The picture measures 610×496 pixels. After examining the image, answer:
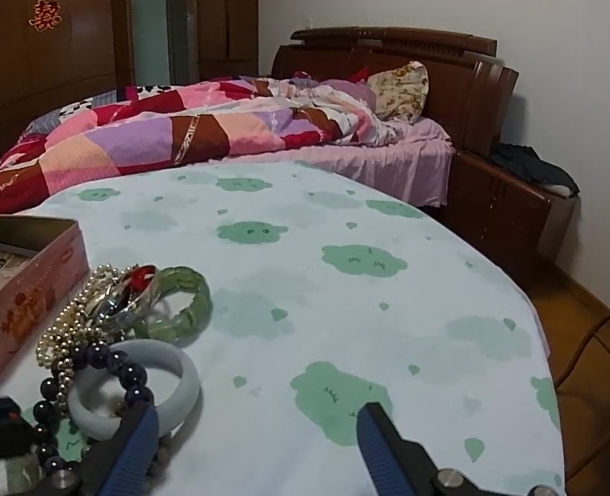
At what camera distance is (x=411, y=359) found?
19.9 cm

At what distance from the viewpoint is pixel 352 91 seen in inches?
63.54

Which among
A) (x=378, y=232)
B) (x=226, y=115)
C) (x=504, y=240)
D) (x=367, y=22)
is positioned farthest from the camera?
(x=367, y=22)

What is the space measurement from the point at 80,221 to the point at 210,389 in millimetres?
284

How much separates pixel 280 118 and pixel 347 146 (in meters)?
0.27

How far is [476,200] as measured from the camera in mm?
1433

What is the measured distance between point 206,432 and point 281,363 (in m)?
0.06

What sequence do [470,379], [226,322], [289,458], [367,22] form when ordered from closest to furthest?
[289,458] < [470,379] < [226,322] < [367,22]

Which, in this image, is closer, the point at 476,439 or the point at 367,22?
the point at 476,439

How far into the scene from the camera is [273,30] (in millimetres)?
3008

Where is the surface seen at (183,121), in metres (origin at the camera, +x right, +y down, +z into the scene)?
(-0.361, -0.412, 1.022)

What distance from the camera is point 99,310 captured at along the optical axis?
0.20m

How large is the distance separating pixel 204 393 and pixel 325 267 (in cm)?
14.6

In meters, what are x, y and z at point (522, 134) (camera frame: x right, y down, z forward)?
(1.103, -0.619, 1.482)

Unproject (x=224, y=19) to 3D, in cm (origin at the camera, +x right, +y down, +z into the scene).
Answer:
(-67.5, -231.0, 292.3)

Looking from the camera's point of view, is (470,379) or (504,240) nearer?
(470,379)

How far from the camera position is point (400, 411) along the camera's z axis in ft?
0.54

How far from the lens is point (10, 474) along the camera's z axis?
0.10m

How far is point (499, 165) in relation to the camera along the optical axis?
4.534 ft

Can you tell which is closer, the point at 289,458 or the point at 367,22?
the point at 289,458

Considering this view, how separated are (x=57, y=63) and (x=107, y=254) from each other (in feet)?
10.67

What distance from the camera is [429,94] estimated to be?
1.63 metres

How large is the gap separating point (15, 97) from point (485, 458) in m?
3.60
